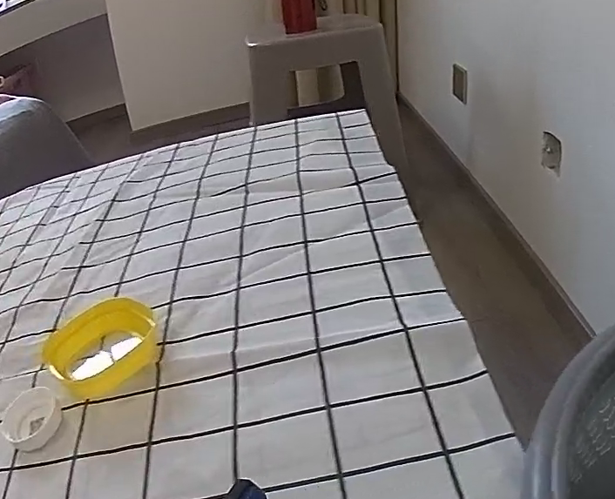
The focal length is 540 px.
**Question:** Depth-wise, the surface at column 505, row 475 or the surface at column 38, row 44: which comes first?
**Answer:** The surface at column 505, row 475

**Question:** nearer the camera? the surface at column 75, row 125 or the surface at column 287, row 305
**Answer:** The surface at column 287, row 305

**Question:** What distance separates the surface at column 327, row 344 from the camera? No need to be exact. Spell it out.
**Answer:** Eleven inches

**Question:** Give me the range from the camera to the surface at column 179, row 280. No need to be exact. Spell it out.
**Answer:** Fourteen inches

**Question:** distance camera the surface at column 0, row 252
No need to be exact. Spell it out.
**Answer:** Nineteen inches

